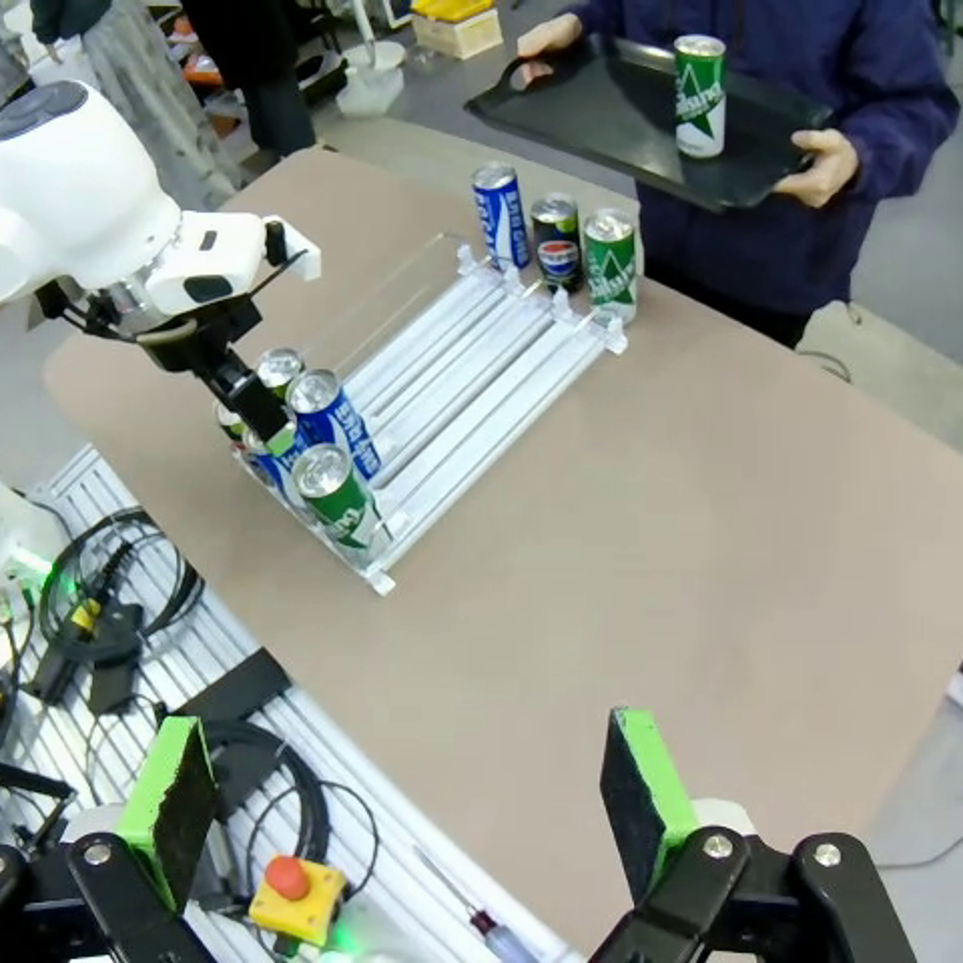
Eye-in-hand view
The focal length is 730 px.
**Question:** Looking at the picture, what's the actual width of the green can at (330, 486), in millimetres?
**Answer:** 47 millimeters

